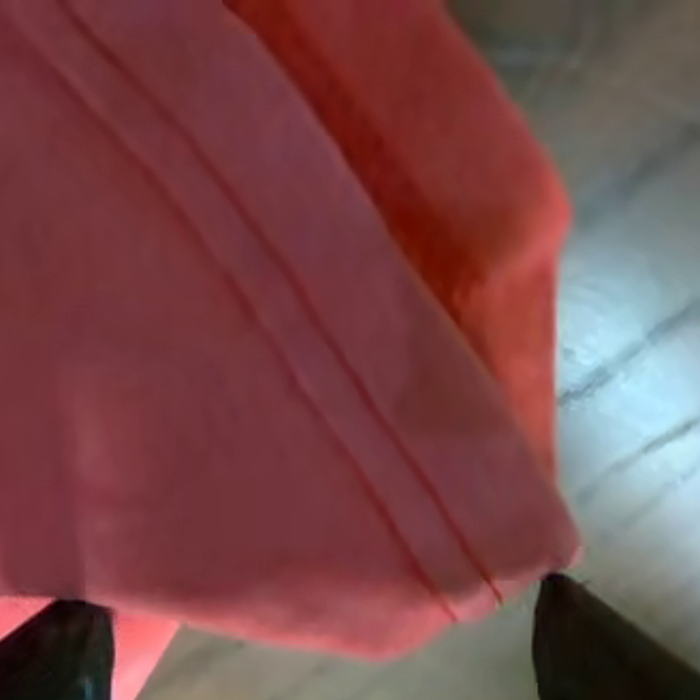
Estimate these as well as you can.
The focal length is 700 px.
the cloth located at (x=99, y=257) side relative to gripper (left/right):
Left.
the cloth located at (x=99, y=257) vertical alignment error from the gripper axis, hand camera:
Up by 2.0 inches.
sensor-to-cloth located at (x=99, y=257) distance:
3.0 inches.
